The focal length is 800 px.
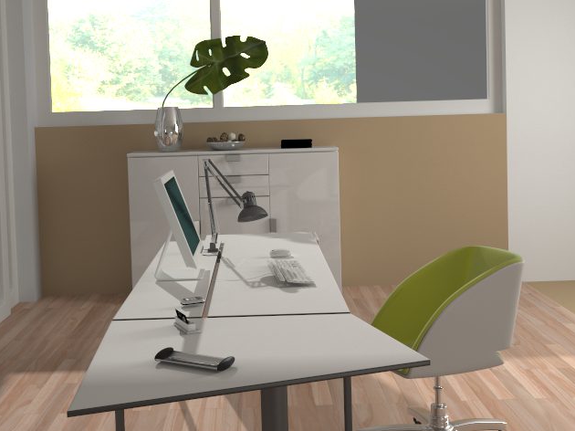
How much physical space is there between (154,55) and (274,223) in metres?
1.62

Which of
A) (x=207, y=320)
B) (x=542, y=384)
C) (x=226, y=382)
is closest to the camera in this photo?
(x=226, y=382)

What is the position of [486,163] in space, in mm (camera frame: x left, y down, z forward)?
(-1523, -401, 6222)

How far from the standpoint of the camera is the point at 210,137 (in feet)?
20.0

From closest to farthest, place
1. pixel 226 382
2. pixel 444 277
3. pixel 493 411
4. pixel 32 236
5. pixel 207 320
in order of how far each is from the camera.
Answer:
pixel 226 382, pixel 207 320, pixel 444 277, pixel 493 411, pixel 32 236

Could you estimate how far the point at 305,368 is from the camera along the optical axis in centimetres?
217

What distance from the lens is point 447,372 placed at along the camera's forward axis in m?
2.94

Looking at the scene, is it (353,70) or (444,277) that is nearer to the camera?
(444,277)

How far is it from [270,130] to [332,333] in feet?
12.4

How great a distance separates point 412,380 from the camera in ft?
13.6

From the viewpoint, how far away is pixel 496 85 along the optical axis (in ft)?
20.5

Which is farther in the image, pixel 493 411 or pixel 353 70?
pixel 353 70

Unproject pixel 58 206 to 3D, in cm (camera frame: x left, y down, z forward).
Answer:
(176, -7, 613)

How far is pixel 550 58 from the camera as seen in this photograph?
613 centimetres

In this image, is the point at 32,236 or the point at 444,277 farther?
the point at 32,236

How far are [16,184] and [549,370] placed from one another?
3.88 metres

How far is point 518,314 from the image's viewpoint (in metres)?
5.37

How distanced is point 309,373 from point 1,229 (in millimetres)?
3925

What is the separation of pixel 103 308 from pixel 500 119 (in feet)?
10.8

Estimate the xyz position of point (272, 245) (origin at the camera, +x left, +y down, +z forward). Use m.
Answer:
(0.08, 0.15, 4.11)

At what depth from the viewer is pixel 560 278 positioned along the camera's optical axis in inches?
251

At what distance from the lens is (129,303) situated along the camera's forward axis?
9.62 feet

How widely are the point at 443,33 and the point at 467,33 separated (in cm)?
19
